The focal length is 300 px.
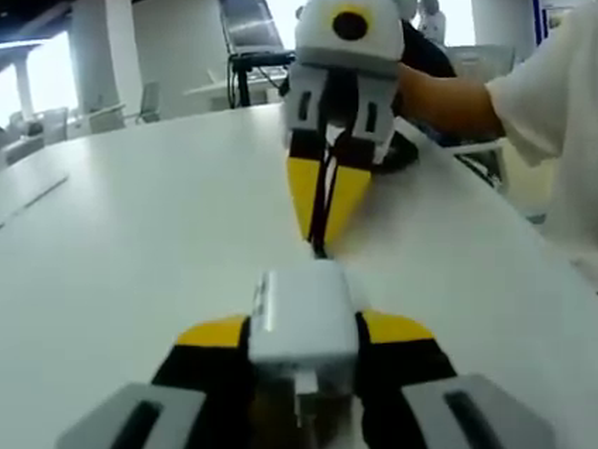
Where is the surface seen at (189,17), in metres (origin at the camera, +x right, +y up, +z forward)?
(-1.807, 3.268, 3.728)

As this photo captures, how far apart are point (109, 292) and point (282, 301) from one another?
0.428ft

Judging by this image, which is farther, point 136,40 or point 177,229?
point 136,40

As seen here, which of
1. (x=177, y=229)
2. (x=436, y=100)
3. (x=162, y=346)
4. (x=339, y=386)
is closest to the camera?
(x=339, y=386)

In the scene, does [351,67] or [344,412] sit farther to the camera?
[351,67]

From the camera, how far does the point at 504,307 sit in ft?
0.391

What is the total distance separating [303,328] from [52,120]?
9.318 feet

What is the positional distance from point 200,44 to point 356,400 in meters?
5.082

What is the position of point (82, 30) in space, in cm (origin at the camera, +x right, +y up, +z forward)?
(-322.9, 266.5, 278.3)

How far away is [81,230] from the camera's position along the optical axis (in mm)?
234

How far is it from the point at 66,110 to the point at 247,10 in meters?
2.261

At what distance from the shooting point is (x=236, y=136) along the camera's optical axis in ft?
1.560

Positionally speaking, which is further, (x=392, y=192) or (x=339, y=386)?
(x=392, y=192)

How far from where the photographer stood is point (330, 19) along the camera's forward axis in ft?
0.503

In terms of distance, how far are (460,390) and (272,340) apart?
0.055m

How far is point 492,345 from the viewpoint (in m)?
0.104

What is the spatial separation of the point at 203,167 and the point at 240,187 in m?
0.096

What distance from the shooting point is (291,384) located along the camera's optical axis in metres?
0.086

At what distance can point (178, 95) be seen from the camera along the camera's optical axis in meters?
4.319

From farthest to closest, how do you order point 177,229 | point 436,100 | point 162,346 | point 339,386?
point 436,100 > point 177,229 > point 162,346 > point 339,386

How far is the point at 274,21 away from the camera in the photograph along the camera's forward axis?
0.931 m

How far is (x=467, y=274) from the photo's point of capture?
0.145 meters

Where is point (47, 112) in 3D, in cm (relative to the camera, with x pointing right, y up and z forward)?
(-214.3, 83.3, 170.6)
